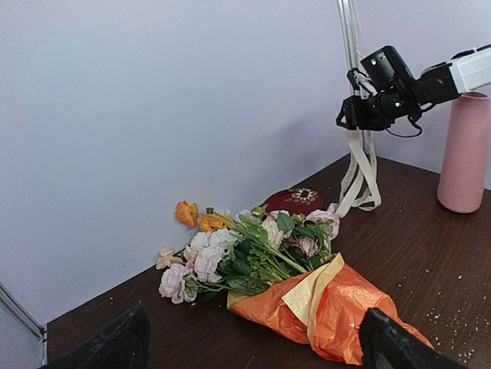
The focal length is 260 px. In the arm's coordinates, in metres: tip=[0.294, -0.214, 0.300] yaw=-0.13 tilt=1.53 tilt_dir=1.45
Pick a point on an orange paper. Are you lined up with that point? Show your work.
Orange paper: at (317, 307)
Where the gripper would land if lowered straight down: below the picture
Error right in the picture ≈ 0.043 m
Error up in the picture ≈ 0.158 m
Picture right, in the arm's axes = (cos(yaw), sin(yaw)) = (cos(-0.13), sin(-0.13)) = (0.992, -0.130)
Picture up, in the arm's axes = (-sin(yaw), cos(yaw)) = (0.130, 0.992)
Move = error right × picture right + error up × picture up = 0.043 × (0.992, -0.130) + 0.158 × (0.130, 0.992) = (0.063, 0.151) m
Target = tip + move = (0.294, -0.214) + (0.063, 0.151) = (0.357, -0.063) m
Distance to move = √(0.063² + 0.151²) = 0.164 m
Lined up (within 0.02 m)? 0.164 ≥ 0.02, so no
